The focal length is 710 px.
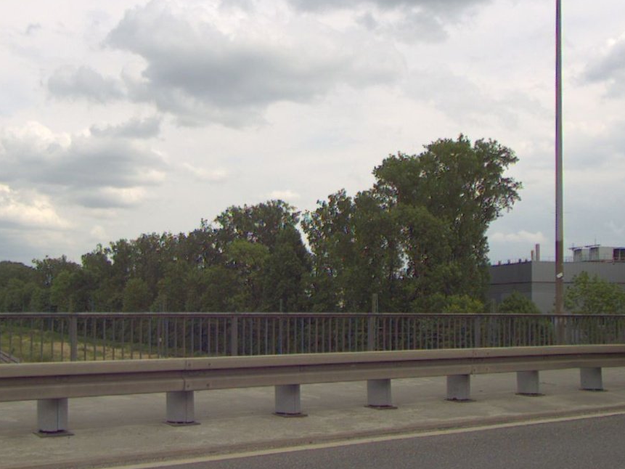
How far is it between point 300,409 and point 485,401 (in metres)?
2.60

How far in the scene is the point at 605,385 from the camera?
10.8 m

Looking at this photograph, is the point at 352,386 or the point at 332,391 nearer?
the point at 332,391

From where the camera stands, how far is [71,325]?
9.03 m

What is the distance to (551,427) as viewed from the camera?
307 inches

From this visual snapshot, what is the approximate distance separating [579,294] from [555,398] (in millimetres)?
75977

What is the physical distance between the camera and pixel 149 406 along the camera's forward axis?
279 inches

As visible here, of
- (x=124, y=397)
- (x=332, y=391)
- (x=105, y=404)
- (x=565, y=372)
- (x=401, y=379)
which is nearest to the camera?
(x=105, y=404)

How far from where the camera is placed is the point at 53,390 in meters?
6.13

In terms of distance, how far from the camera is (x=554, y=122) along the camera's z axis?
15639 mm

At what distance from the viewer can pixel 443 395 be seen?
29.6ft

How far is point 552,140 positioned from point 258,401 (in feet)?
33.3

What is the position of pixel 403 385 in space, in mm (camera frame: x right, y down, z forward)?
(1196, 1955, 9725)

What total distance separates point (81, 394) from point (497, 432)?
4.42 m

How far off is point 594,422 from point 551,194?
7926 millimetres

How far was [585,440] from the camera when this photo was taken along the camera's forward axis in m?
7.12

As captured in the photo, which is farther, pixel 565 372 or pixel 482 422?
pixel 565 372

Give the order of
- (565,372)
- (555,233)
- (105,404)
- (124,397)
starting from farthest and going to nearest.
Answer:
(555,233) > (565,372) > (124,397) > (105,404)

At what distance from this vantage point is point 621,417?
8.51 metres

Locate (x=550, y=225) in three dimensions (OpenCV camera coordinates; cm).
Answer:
(473, -14, 1538)

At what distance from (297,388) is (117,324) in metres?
2.69

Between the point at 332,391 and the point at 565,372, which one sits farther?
the point at 565,372

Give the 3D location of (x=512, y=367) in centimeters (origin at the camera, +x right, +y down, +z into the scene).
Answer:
(269, 176, 1015)
